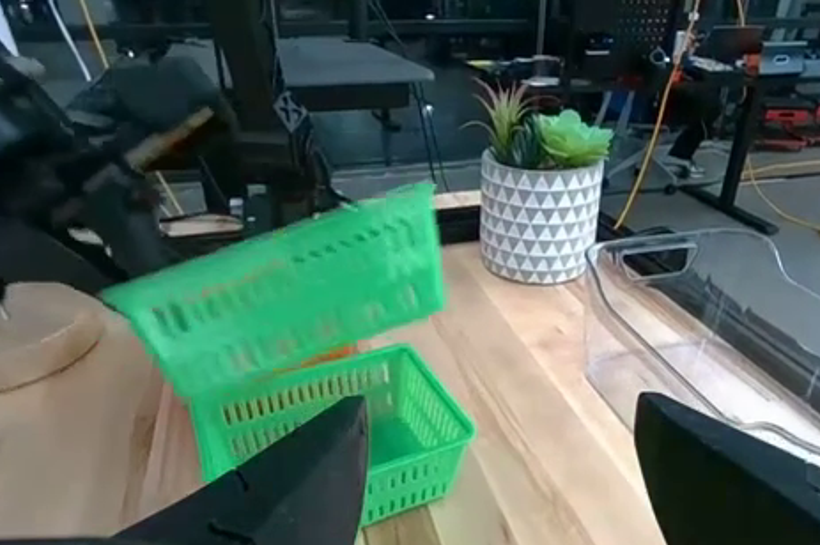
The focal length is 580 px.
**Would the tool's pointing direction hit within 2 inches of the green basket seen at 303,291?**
Nope

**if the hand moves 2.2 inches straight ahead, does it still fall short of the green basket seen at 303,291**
Yep

